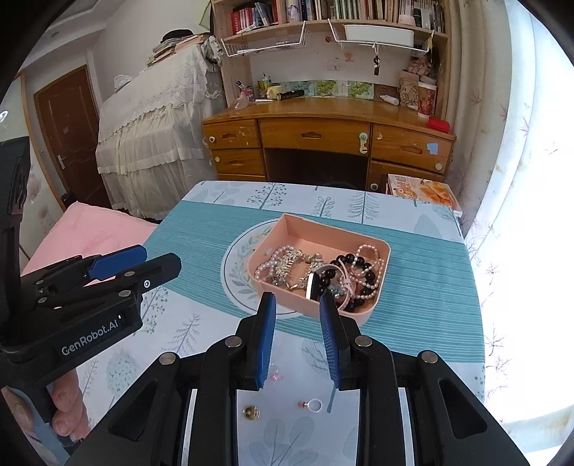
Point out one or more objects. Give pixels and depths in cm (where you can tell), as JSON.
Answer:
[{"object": "loose gold stud", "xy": [250, 412], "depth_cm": 19.5}, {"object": "pink tray", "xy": [360, 317]}, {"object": "counter", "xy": [426, 286], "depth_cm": 28.6}]

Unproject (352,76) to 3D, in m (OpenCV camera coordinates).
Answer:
(0.328, -0.990, 0.979)

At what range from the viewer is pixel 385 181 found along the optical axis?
86.0 cm

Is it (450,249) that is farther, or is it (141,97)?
(141,97)

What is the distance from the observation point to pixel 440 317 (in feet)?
0.819

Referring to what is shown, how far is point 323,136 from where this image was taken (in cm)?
81.7

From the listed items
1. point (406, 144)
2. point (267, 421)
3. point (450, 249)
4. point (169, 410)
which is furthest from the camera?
point (406, 144)

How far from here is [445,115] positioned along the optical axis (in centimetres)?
70.4

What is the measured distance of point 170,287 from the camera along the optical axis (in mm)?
327

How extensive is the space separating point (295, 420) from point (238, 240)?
0.304 m

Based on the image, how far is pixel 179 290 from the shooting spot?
0.323 metres

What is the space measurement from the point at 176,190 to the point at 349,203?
1.232 metres

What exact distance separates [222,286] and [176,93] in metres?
1.212

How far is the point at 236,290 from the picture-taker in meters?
0.316

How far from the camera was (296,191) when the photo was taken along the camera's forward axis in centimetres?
48.2

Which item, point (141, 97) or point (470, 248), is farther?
point (141, 97)

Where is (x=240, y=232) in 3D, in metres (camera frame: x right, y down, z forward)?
(-0.103, -0.025, 0.404)

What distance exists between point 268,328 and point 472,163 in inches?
33.75
